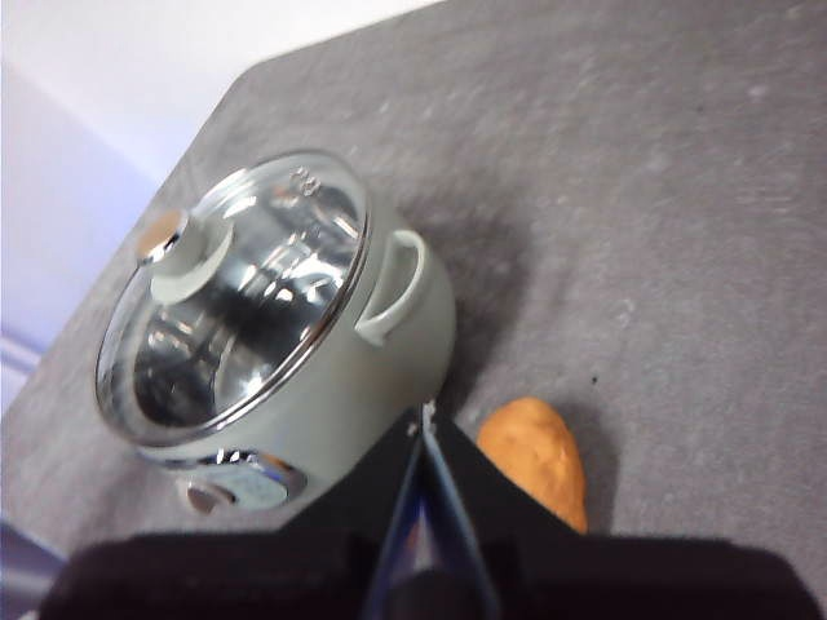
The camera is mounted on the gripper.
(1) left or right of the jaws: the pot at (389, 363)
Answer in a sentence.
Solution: To reach the pot at (389, 363), the hand has to go left.
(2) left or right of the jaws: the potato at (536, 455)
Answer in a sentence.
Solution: To reach the potato at (536, 455), the hand has to go right.
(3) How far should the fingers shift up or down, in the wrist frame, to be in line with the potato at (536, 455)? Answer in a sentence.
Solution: On the wrist cam picture, the potato at (536, 455) is away from where the fingers aim, vertically, by 118 mm down.
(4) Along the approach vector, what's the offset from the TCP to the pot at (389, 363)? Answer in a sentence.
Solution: The fingertips would come level with the pot at (389, 363) after a forward move of 208 mm.
